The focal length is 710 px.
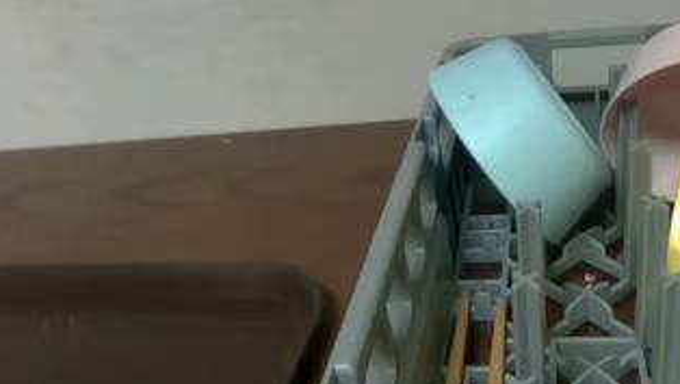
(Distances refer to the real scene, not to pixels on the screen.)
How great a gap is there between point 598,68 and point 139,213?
1.159 feet

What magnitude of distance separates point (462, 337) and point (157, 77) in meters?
0.41

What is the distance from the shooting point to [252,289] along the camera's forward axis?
43.1 cm

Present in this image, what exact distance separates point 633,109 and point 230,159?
0.36 meters

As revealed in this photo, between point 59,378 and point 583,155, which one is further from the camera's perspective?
point 59,378

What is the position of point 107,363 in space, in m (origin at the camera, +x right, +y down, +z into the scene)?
(-0.125, 0.094, 0.401)

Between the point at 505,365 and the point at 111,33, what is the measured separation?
0.47 m

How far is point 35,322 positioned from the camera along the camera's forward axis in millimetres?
450

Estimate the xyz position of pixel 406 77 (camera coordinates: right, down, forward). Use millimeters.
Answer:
(58, -97, 594)

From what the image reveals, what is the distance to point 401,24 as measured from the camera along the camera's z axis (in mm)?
574

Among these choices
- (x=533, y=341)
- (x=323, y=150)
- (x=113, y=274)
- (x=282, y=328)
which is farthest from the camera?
(x=323, y=150)

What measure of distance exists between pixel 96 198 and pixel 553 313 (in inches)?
15.57

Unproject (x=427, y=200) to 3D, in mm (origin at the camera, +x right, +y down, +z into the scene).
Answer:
(45, 4, 347)

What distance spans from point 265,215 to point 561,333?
0.25m

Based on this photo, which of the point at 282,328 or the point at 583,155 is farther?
the point at 282,328

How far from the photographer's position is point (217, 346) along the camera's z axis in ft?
1.29

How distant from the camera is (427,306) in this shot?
12.59 inches

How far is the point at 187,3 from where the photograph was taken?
23.91 inches

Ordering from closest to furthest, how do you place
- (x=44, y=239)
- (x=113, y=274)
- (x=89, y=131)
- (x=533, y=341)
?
(x=533, y=341) → (x=113, y=274) → (x=44, y=239) → (x=89, y=131)

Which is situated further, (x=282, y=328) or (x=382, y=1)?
(x=382, y=1)

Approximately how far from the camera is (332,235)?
0.48 m

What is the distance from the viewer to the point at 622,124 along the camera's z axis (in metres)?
0.38

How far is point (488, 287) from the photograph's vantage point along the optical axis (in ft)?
1.22
